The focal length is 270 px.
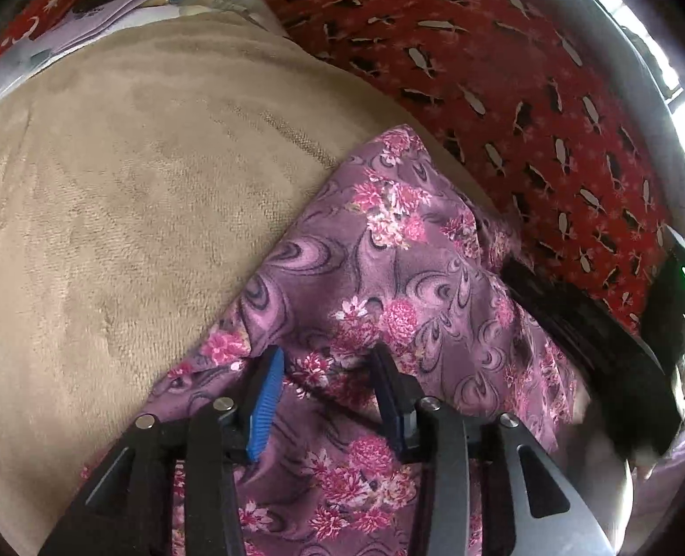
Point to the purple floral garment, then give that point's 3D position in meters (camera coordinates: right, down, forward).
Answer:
(384, 266), at (0.020, -0.006, 0.129)

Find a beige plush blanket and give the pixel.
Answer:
(120, 192)

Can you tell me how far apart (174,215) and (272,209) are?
0.152 feet

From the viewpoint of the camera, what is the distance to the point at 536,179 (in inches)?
11.78

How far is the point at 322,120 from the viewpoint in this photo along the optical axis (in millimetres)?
170

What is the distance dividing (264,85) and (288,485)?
0.767 feet

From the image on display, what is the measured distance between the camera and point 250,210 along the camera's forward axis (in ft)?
0.388

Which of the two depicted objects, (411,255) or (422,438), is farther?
(411,255)

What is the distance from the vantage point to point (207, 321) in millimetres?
92

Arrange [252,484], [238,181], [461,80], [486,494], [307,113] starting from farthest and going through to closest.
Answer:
[461,80], [307,113], [238,181], [252,484], [486,494]

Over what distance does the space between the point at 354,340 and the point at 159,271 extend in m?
0.084

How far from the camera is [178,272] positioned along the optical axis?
9.2cm

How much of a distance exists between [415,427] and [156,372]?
0.089 metres

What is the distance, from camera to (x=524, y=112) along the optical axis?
247 mm

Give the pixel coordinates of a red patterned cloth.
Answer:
(539,103)

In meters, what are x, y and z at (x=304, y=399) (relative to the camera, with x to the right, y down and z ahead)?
(-0.015, 0.048, 0.099)

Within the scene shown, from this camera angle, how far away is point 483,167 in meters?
0.334

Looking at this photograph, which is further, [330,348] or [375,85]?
[375,85]

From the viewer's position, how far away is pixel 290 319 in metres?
0.106

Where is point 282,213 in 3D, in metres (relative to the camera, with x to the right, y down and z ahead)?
(-0.029, -0.031, 0.127)
